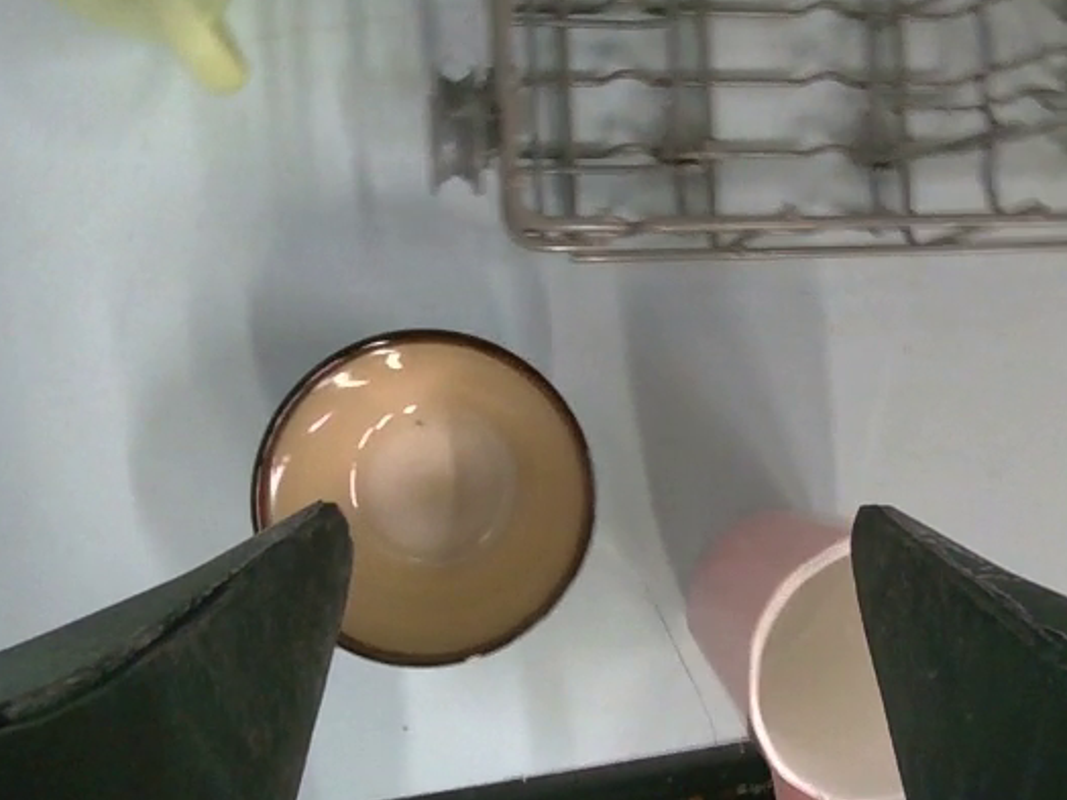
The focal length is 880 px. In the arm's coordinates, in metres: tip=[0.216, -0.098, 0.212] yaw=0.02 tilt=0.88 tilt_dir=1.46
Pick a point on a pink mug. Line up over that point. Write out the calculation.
Pink mug: pixel (797, 682)
Going straight down, the gripper lands at: (524, 461)
Offset right in the image: about 0.099 m
Offset up in the image: about -0.083 m
Image right, in the arm's axes = (cos(yaw), sin(yaw)) = (cos(0.02), sin(0.02)) = (1.000, 0.020)
Image up, in the arm's axes = (-sin(yaw), cos(yaw)) = (-0.020, 1.000)
Move = offset right * image right + offset up * image up = 0.099 * (1.000, 0.020) + (-0.083) * (-0.020, 1.000) = (0.101, -0.081) m
Goal = tip + move = (0.216, -0.098) + (0.101, -0.081) = (0.317, -0.179) m
Distance to move = sqrt(0.101^2 + (-0.081)^2) = 0.129 m
Lined up before moving (within 0.02 m)? 0.129 >= 0.02, so no
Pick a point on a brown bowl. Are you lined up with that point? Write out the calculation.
Brown bowl: pixel (426, 495)
Going straight down, the gripper lands at: (524, 461)
Offset right in the image: about -0.037 m
Offset up in the image: about -0.015 m
Image right, in the arm's axes = (cos(yaw), sin(yaw)) = (cos(0.02), sin(0.02)) = (1.000, 0.020)
Image up, in the arm's axes = (-sin(yaw), cos(yaw)) = (-0.020, 1.000)
Move = offset right * image right + offset up * image up = -0.037 * (1.000, 0.020) + (-0.015) * (-0.020, 1.000) = (-0.037, -0.016) m
Goal = tip + move = (0.216, -0.098) + (-0.037, -0.016) = (0.179, -0.114) m
Distance to move = sqrt((-0.037)^2 + (-0.016)^2) = 0.040 m
Lined up (within 0.02 m)? 0.040 >= 0.02, so no
